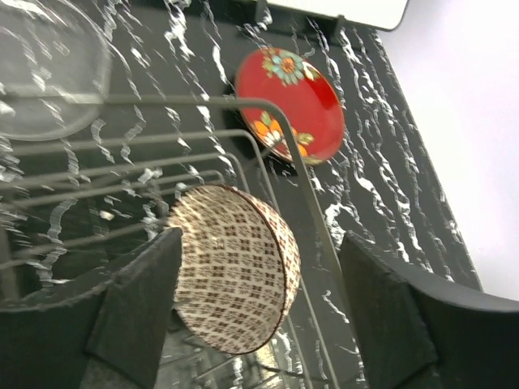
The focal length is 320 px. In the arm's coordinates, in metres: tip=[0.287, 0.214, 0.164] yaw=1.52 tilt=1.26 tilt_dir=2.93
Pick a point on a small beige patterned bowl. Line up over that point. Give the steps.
Small beige patterned bowl: pixel (240, 269)
Where the gripper would land: (188, 271)
Offset right in the image ~ 0.034 m
Offset up in the image ~ 0.001 m
Image right, in the arm's axes = (cos(yaw), sin(yaw)) = (cos(1.52), sin(1.52)) = (0.051, 0.999)
Image up, in the arm's axes = (-sin(yaw), cos(yaw)) = (-0.999, 0.051)
Move = offset right * image right + offset up * image up = 0.034 * (0.051, 0.999) + 0.001 * (-0.999, 0.051) = (0.001, 0.034) m
New position = tip + move = (0.287, 0.214) + (0.001, 0.034) = (0.288, 0.248) m
Length of the move = sqrt(0.001**2 + 0.034**2) = 0.034 m
Lined up already (within 0.02 m)? 0.034 >= 0.02, so no
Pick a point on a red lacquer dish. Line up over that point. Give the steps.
Red lacquer dish: pixel (276, 76)
Where the gripper would land: (188, 271)
Offset right in the image ~ 0.098 m
Offset up in the image ~ 0.250 m
Image right, in the arm's axes = (cos(yaw), sin(yaw)) = (cos(1.52), sin(1.52)) = (0.051, 0.999)
Image up, in the arm's axes = (-sin(yaw), cos(yaw)) = (-0.999, 0.051)
Move = offset right * image right + offset up * image up = 0.098 * (0.051, 0.999) + 0.250 * (-0.999, 0.051) = (-0.245, 0.111) m
New position = tip + move = (0.287, 0.214) + (-0.245, 0.111) = (0.042, 0.325) m
Length of the move = sqrt((-0.245)**2 + 0.111**2) = 0.269 m
Lined up already (within 0.02 m)? 0.269 >= 0.02, so no
